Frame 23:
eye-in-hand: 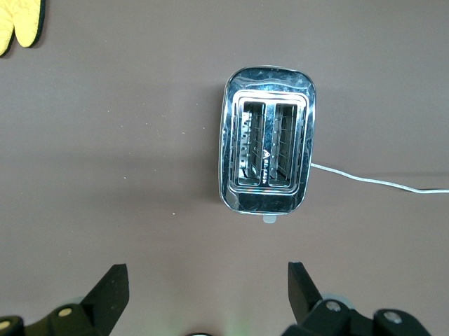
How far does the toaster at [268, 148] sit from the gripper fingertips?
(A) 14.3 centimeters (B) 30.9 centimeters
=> (B) 30.9 centimeters
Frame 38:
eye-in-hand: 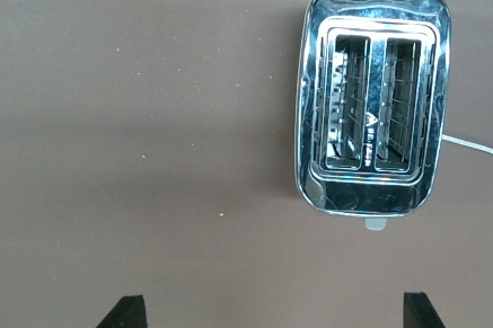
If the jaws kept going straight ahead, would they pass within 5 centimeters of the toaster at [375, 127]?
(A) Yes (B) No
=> (B) No
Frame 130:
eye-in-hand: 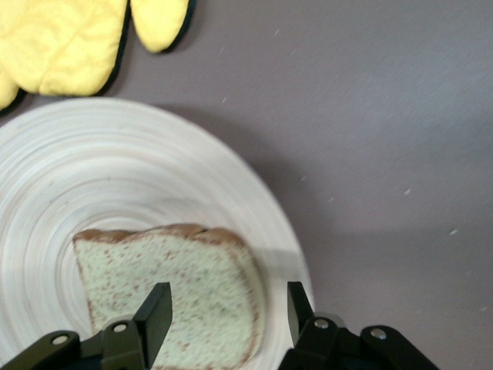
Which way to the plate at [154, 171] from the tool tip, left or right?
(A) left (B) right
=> (A) left
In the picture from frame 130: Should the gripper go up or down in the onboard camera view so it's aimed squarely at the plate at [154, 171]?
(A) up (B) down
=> (A) up
